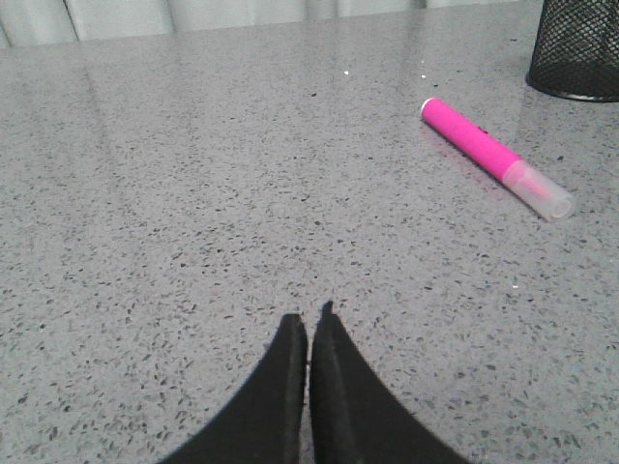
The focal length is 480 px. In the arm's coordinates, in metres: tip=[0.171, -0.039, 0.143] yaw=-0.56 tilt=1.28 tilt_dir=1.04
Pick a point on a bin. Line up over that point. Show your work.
Bin: at (579, 49)
Going straight down, the gripper lands at: (318, 445)
Offset right in the image ≈ 0.192 m
Offset up in the image ≈ 0.270 m
Image right, in the arm's axes = (cos(yaw), sin(yaw)) = (cos(-0.56), sin(-0.56)) = (0.847, -0.531)
Image up, in the arm's axes = (-sin(yaw), cos(yaw)) = (0.531, 0.847)
Move = offset right × image right + offset up × image up = 0.192 × (0.847, -0.531) + 0.270 × (0.531, 0.847) = (0.306, 0.127) m
Goal = tip + move = (0.171, -0.039) + (0.306, 0.127) = (0.477, 0.088) m
Length of the move = √(0.306² + 0.127²) = 0.331 m
Lined up before the move (within 0.02 m)? 0.331 ≥ 0.02, so no
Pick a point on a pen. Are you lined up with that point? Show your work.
Pen: at (495, 158)
Going straight down, the gripper lands at: (318, 445)
Offset right in the image ≈ 0.099 m
Offset up in the image ≈ 0.152 m
Image right, in the arm's axes = (cos(yaw), sin(yaw)) = (cos(-0.56), sin(-0.56)) = (0.847, -0.531)
Image up, in the arm's axes = (-sin(yaw), cos(yaw)) = (0.531, 0.847)
Move = offset right × image right + offset up × image up = 0.099 × (0.847, -0.531) + 0.152 × (0.531, 0.847) = (0.165, 0.076) m
Goal = tip + move = (0.171, -0.039) + (0.165, 0.076) = (0.336, 0.037) m
Length of the move = √(0.165² + 0.076²) = 0.182 m
Lined up (within 0.02 m)? 0.182 ≥ 0.02, so no
